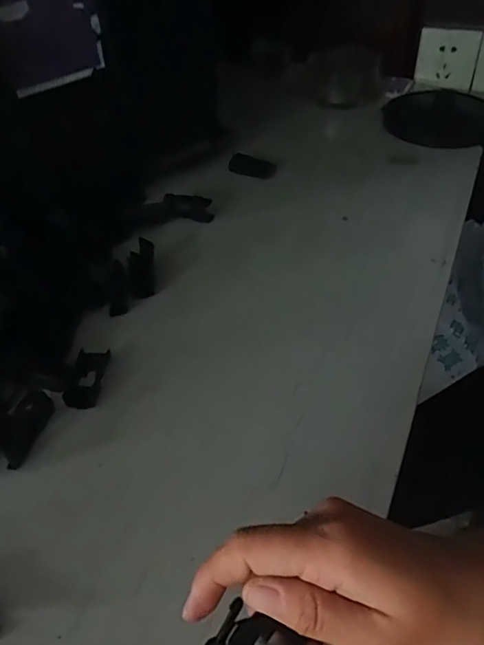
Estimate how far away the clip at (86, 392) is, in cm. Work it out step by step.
Edges: (95, 352), (76, 409)
Real size ≈ 4.7 cm
Size in the image = √((95 − 76)² + (409 − 352)²) = 60 px
Focal length ≈ 510 px
Distance from the camera = focal length × real size ÷ size in the image = 510 × 4.7 ÷ 60 = 40.0 cm
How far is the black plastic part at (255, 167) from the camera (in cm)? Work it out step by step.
Edges: (229, 160), (275, 172)
Real size ≈ 5.7 cm
Size in the image = √((275 − 229)² + (172 − 160)²) = 48 px
Distance from the camera = focal length × real size ÷ size in the image = 510 × 5.7 ÷ 48 = 60.6 cm
